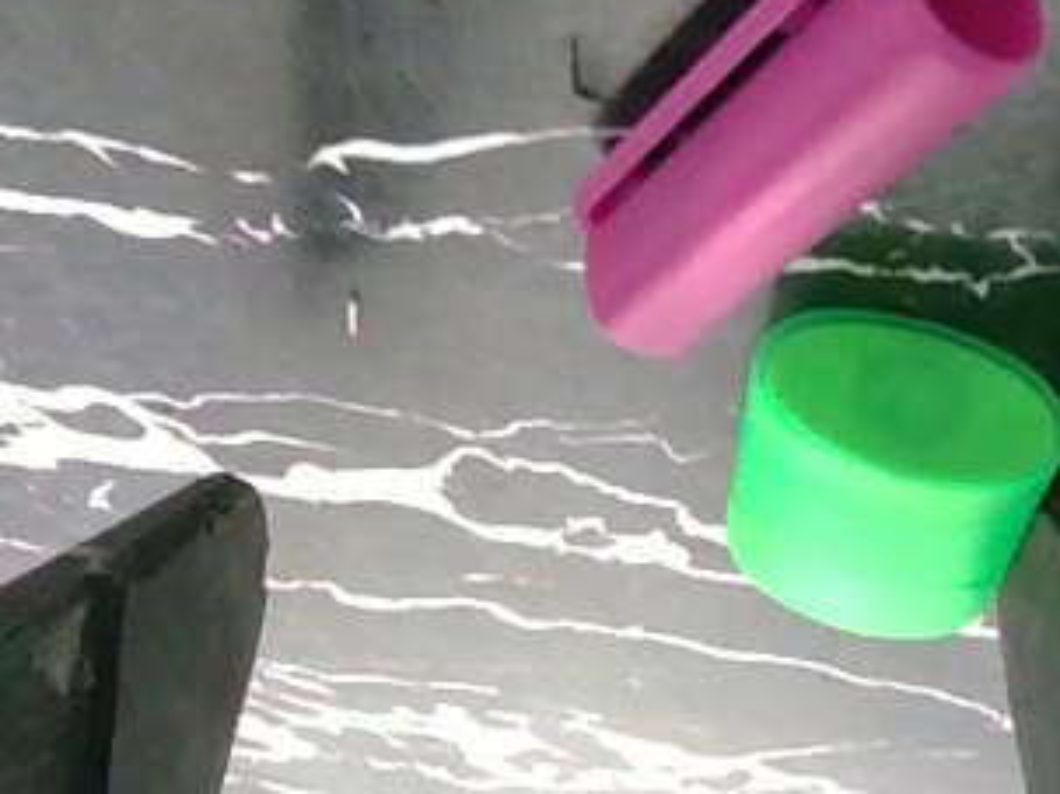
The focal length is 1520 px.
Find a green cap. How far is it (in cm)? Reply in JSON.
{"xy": [900, 456], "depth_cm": 12.0}
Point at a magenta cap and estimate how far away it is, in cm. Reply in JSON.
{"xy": [858, 64], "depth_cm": 8.8}
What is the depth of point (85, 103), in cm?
12.0
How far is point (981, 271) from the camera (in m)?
0.12
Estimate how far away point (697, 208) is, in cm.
10.2
